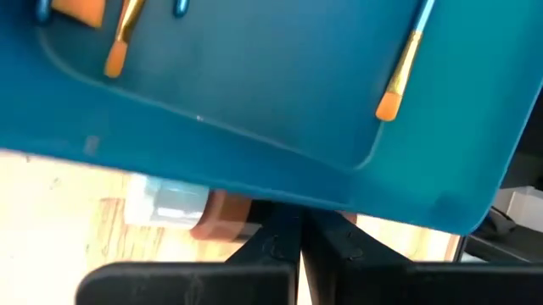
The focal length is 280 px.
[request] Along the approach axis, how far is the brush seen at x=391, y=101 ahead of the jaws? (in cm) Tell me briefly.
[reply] 5.0cm along the approach axis.
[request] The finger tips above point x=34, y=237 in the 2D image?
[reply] Yes.
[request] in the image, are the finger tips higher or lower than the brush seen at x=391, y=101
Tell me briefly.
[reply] The finger tips are lower in the image.
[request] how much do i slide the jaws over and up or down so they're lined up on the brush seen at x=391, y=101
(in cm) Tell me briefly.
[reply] 5.2cm to the right and 3.3cm up, then it's aligned.
